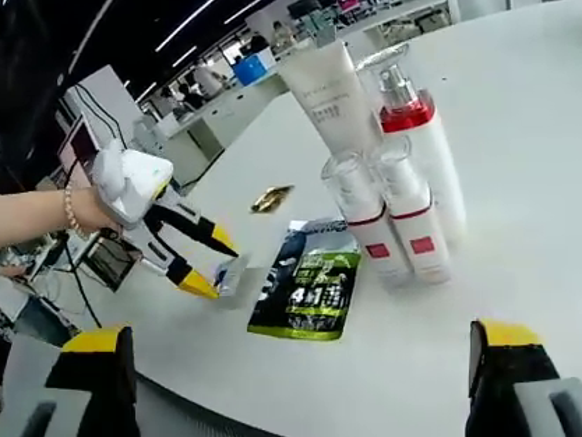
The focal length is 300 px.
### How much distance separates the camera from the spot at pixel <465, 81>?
42.3 centimetres

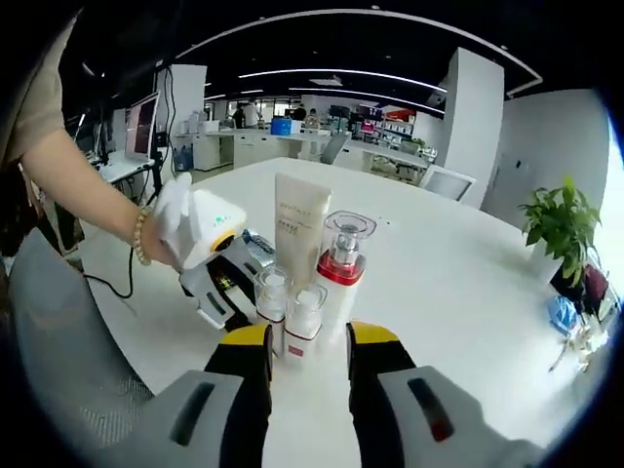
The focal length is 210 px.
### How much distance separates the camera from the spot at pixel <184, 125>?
315.4 centimetres

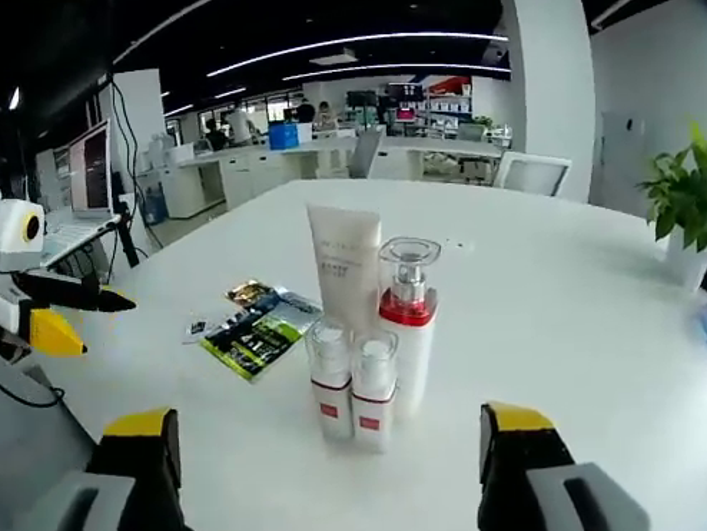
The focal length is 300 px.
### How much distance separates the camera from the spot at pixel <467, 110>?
491.0 centimetres

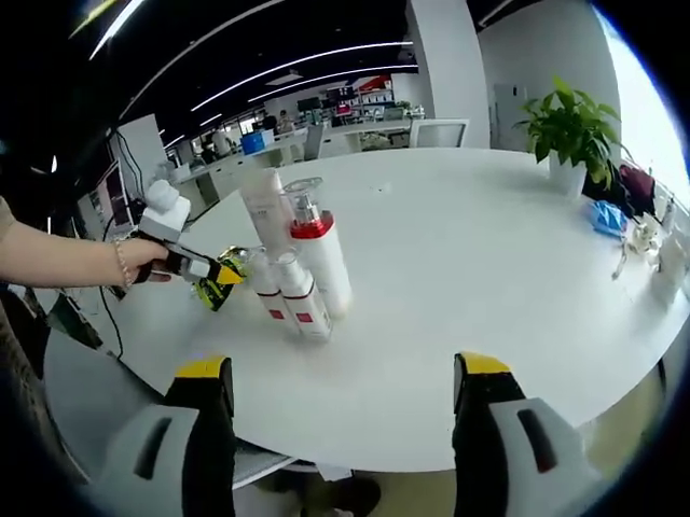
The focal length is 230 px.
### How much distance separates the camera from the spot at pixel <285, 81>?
392.0 centimetres

